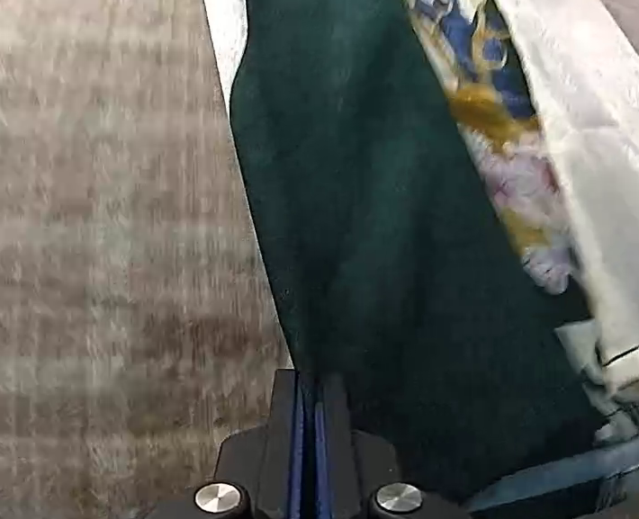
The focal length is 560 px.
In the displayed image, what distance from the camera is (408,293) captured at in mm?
181

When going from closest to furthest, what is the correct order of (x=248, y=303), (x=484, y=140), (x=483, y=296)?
(x=248, y=303) → (x=483, y=296) → (x=484, y=140)

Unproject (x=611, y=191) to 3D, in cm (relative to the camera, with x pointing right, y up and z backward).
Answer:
(13.3, 3.1, -22.6)

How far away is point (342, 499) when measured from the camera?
79 millimetres

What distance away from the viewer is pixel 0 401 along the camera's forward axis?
129 millimetres

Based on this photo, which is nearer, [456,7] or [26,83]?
[26,83]

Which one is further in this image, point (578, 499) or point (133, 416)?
point (578, 499)

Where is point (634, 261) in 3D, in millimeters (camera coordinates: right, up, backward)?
(139, -1, -215)

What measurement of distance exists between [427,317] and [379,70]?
0.10 meters

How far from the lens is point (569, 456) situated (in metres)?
0.17

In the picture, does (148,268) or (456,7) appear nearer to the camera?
(148,268)

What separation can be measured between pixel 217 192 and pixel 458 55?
138 mm

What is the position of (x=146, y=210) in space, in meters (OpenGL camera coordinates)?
(-0.053, 0.015, -0.165)

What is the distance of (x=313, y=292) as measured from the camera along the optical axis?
0.561ft

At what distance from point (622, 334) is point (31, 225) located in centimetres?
22.1

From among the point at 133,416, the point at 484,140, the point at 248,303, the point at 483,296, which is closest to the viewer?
the point at 133,416

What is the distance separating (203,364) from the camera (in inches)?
6.01

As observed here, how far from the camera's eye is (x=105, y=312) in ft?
0.49

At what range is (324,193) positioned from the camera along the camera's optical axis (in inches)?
7.30

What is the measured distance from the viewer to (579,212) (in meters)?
0.22

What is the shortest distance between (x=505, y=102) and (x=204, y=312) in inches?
6.60

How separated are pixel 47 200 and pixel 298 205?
0.08 metres

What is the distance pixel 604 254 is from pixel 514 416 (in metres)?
0.09
